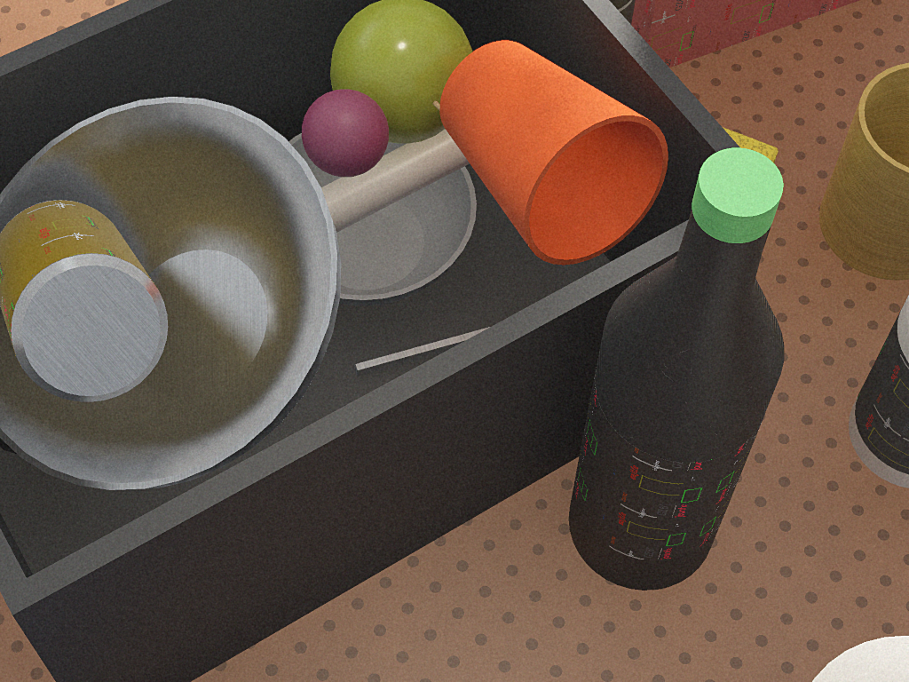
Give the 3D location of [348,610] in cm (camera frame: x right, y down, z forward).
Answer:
(-5.3, 13.6, 79.4)

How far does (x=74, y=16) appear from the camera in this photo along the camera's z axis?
3.237 ft

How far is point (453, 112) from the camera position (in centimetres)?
76.2

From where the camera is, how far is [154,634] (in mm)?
704

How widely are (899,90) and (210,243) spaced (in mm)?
385

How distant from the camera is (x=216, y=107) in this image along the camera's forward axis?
747 millimetres

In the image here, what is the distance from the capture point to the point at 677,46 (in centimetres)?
95.7

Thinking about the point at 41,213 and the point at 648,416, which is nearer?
the point at 648,416

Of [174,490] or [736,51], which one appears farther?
[736,51]

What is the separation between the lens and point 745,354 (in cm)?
62.5

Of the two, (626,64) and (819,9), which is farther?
(819,9)

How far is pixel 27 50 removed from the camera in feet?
2.473

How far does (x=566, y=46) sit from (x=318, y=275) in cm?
18.3

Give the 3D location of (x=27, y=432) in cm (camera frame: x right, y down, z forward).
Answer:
(-20.2, 4.3, 74.4)

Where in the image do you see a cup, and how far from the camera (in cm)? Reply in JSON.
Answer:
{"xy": [531, 129], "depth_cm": 71.4}

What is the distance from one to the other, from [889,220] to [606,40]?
19.7 centimetres

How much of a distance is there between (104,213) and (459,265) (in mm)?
206

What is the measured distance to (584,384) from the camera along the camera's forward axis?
2.504 feet
